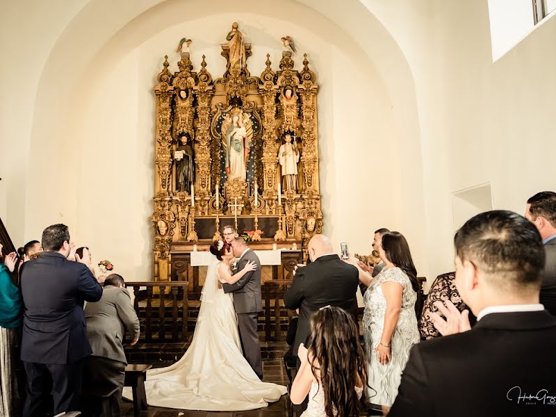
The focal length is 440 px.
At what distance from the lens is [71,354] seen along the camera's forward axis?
319cm

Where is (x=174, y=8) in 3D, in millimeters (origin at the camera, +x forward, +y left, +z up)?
(10387, 2453, 4747)

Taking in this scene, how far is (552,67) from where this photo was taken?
448 centimetres

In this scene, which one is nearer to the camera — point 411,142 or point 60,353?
point 60,353

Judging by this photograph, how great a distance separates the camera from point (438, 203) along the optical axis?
7315mm

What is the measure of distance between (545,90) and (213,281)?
418 cm

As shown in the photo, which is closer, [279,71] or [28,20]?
[28,20]

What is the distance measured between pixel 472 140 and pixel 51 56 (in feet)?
23.5

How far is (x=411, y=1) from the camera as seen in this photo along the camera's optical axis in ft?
25.6

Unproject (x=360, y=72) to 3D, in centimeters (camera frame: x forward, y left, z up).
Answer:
(1053, -198, 326)

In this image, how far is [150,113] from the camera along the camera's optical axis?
10.6 m

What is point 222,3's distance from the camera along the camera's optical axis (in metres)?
10.5

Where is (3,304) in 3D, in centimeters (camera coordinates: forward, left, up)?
(327, 206, -72)

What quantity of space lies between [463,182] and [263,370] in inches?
158

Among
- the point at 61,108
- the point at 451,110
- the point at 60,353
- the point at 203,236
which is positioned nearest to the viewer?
the point at 60,353

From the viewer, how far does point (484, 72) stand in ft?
19.5

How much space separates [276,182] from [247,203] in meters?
0.87

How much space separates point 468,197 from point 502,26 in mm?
2444

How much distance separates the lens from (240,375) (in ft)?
15.9

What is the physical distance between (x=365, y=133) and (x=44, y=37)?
691 cm

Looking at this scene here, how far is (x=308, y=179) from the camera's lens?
405 inches

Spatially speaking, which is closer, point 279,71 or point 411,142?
point 411,142

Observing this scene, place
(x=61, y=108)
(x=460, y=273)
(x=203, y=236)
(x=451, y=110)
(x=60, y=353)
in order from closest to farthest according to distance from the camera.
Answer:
1. (x=460, y=273)
2. (x=60, y=353)
3. (x=451, y=110)
4. (x=61, y=108)
5. (x=203, y=236)
